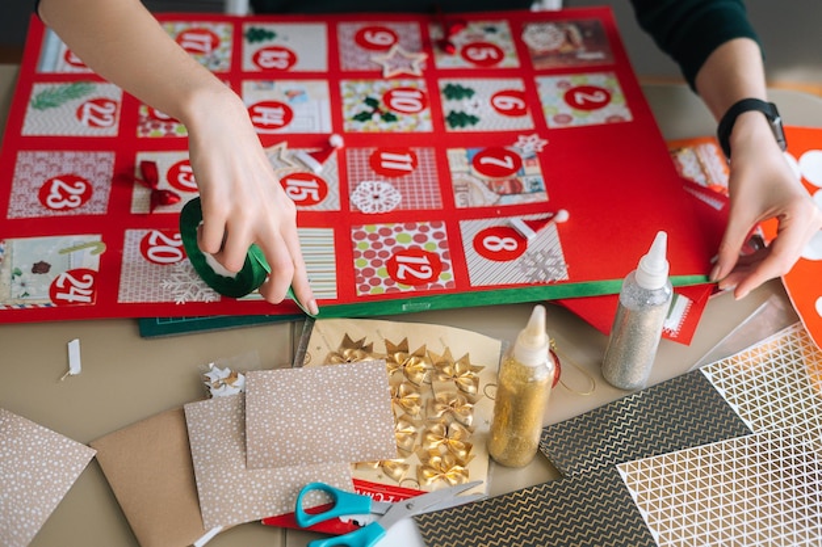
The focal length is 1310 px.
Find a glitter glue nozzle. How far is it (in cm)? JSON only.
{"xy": [532, 340], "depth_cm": 87.5}
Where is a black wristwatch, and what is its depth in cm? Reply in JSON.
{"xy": [746, 108], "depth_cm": 113.0}
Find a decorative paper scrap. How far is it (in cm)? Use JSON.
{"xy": [642, 425], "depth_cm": 98.1}
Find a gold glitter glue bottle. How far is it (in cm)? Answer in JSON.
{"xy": [521, 395], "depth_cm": 90.7}
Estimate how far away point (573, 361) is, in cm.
102.2
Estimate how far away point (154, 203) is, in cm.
108.8
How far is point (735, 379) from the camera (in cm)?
101.2
